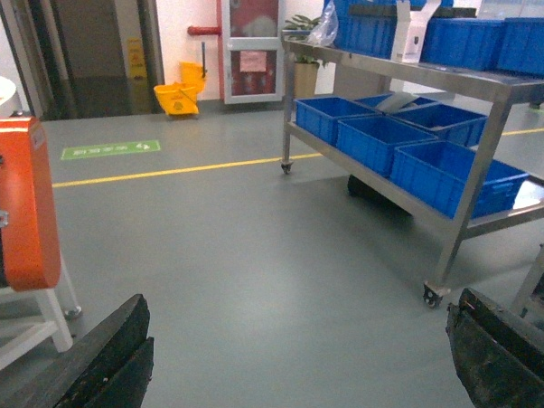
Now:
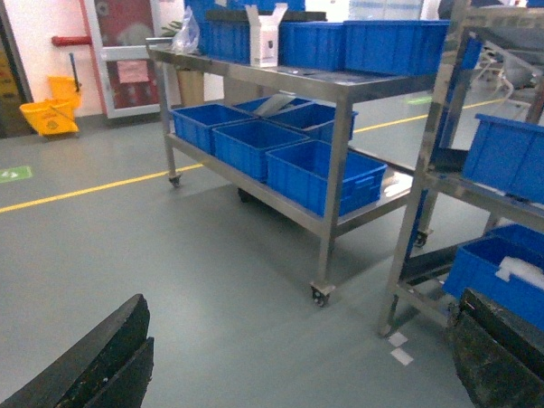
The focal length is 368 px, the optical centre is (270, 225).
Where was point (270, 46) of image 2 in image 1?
[415, 42]
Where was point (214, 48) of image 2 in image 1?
[351, 42]
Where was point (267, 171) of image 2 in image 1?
[391, 166]
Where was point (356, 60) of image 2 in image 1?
[512, 59]
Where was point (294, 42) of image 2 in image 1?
[440, 38]
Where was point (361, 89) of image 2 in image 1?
[524, 89]
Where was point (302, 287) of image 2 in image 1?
[412, 285]
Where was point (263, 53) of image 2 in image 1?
[407, 49]
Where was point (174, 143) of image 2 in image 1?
[294, 131]
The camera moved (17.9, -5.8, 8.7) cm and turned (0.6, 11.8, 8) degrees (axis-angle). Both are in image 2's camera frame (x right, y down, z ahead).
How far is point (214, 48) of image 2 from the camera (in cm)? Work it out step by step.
Match in image 1: (351, 42)
Lens distortion: small
With the camera's turn undone = (351, 42) rotated by (-0.6, -11.8, -8) degrees = (249, 46)
Disparity in x = 249 - 214 = 35 px
Pixels from centre = 249 - 270 = -21 px
Depth = (focal length * move right - pixels from centre * move ahead) / disparity = (368 * 17.9 - (-21) * 8.7) / 35 = (6587.2 - (-182.7)) / 35 = 6769.9 / 35 = 193.4 cm
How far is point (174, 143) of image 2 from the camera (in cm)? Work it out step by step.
Match in image 1: (294, 131)
Lens distortion: small
With the camera's turn undone = (294, 131) rotated by (-0.6, -11.8, -8) degrees = (205, 137)
Disparity in x = 205 - 174 = 31 px
Pixels from centre = 205 - 270 = -65 px
Depth = (focal length * move right - pixels from centre * move ahead) / disparity = (368 * 17.9 - (-65) * 8.7) / 31 = (6587.2 - (-565.5)) / 31 = 7152.7 / 31 = 230.7 cm
